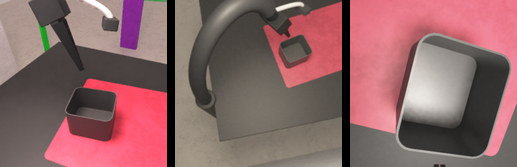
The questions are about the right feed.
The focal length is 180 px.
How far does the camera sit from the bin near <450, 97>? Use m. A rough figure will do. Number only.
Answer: 0.27
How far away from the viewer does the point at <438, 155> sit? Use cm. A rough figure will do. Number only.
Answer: 28
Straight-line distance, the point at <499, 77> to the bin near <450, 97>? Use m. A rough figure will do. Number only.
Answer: 0.09
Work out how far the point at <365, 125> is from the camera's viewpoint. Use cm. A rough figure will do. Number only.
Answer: 25
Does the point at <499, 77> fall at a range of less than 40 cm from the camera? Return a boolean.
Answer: True
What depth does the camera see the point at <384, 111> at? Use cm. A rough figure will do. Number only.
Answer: 25
